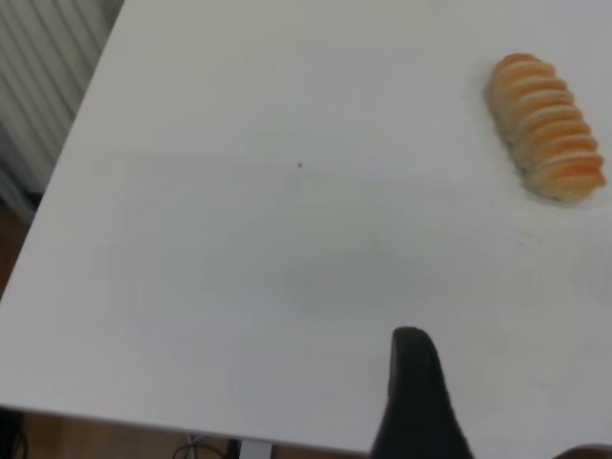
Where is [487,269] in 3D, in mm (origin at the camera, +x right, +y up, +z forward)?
(138, -26, 465)

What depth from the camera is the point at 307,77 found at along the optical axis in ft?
1.810

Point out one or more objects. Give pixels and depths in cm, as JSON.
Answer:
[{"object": "white ribbed panel", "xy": [37, 66], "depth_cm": 77.2}]

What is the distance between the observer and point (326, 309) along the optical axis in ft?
1.475

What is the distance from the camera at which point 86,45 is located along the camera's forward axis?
2.565 ft

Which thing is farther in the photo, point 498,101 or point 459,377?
point 498,101

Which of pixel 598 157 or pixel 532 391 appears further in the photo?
pixel 598 157

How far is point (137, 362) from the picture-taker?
431 millimetres

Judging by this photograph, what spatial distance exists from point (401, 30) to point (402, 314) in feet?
0.964

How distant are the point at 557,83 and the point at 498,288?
0.619ft

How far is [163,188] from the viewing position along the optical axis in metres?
0.498

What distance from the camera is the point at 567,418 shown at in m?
0.413

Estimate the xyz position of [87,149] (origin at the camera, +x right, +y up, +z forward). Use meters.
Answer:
(-0.197, 0.076, 0.516)

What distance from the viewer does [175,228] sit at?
481 mm

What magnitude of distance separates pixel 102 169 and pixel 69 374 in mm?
176

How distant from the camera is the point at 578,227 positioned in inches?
18.95

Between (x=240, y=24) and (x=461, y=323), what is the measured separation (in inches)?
14.14
